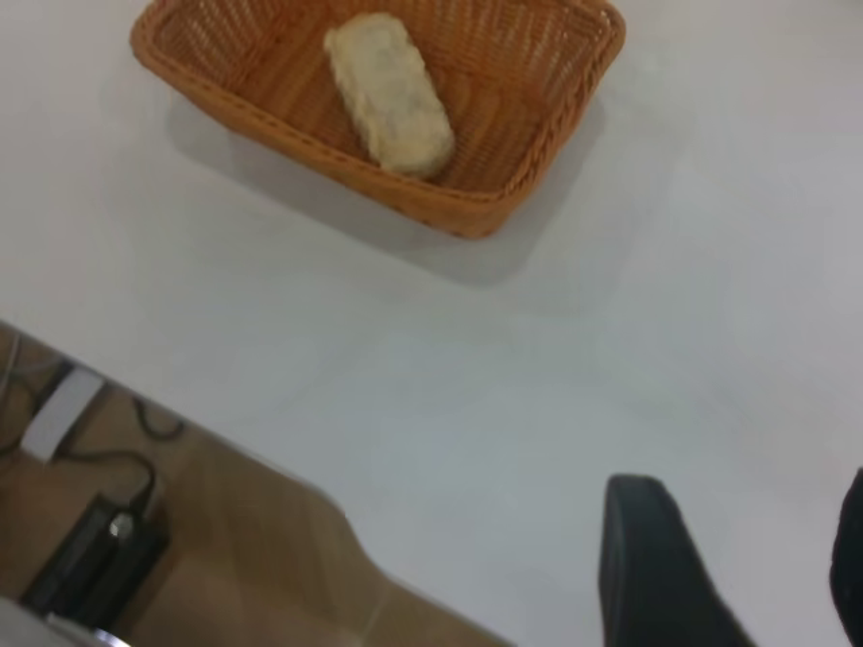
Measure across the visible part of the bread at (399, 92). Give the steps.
Physical size ≈ 6.1 cm
Endpoints: (350, 115), (430, 79)
Size in the image = √((430 − 350)² + (115 − 79)²) = 88 px
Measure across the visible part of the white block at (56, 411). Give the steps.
Physical size ≈ 6.7 cm
Endpoints: (44, 402), (74, 423)
Size in the image = √((74 − 44)² + (423 − 402)²) = 37 px
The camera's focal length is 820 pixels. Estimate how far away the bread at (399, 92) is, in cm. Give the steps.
Depth = focal length × physical size / size in the image = 820 × 6.1 / 88 = 56.8 cm
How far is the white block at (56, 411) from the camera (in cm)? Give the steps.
Depth = focal length × physical size / size in the image = 820 × 6.7 / 37 = 148.5 cm
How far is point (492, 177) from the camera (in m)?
0.596
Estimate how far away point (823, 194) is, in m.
0.606
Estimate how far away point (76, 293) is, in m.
0.565
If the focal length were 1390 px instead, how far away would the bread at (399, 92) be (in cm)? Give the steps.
Depth = focal length × physical size / size in the image = 1390 × 6.1 / 88 = 96.4 cm
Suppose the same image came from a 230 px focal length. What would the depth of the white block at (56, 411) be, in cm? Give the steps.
Depth = focal length × physical size / size in the image = 230 × 6.7 / 37 = 41.6 cm
